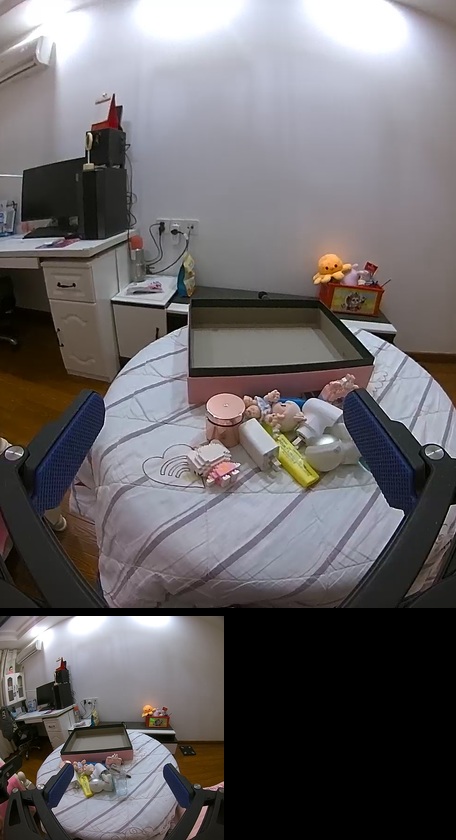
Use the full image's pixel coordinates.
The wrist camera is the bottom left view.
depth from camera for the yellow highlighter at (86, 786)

About 27 cm.

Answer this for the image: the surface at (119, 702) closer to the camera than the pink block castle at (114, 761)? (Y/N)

N.

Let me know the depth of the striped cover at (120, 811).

About 20 cm.

